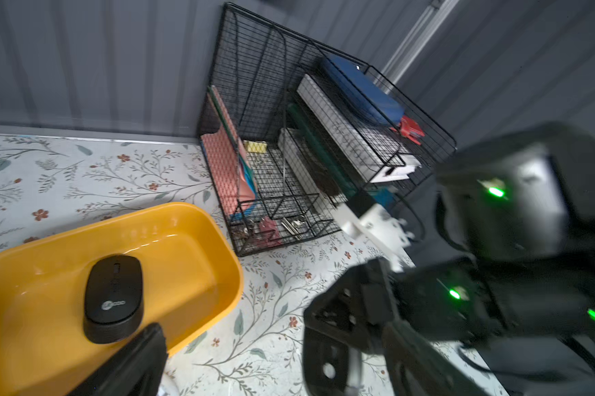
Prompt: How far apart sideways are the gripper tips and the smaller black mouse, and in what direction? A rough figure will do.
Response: 0.18 m to the left

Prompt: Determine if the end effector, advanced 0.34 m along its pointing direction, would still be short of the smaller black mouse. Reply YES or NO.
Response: NO

